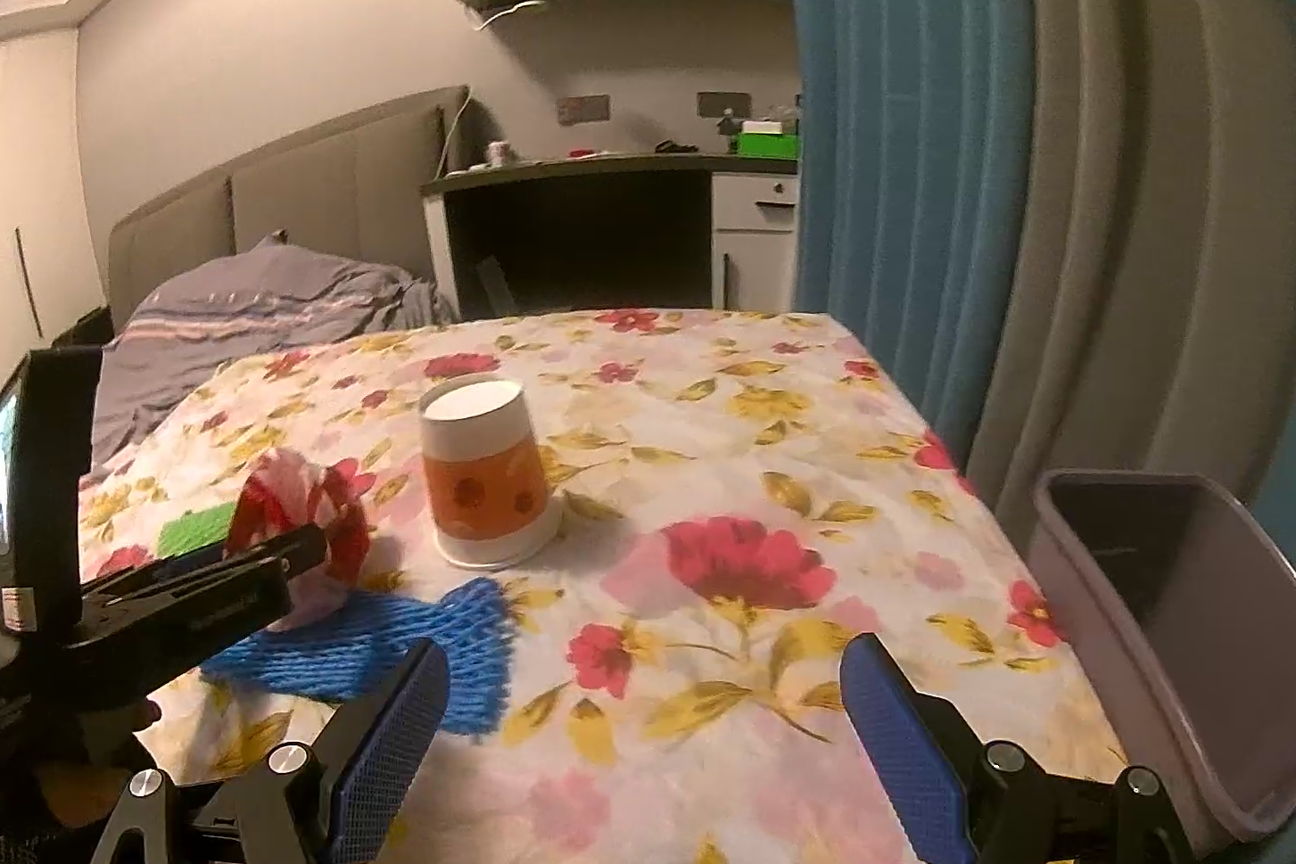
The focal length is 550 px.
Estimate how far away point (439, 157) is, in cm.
134.3
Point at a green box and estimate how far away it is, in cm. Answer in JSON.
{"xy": [781, 147], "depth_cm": 129.1}
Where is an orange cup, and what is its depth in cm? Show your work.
Position in the image: (494, 505)
Edges: (426, 481), (540, 460)
Apparent span = √((540 - 426)² + (481 - 460)²) = 116 px
Actual span ≈ 5.7 cm
Distance = focal length · actual span / apparent span = 550 · 5.7 / 116 = 27.0 cm
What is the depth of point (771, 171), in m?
1.114
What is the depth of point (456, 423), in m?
0.234
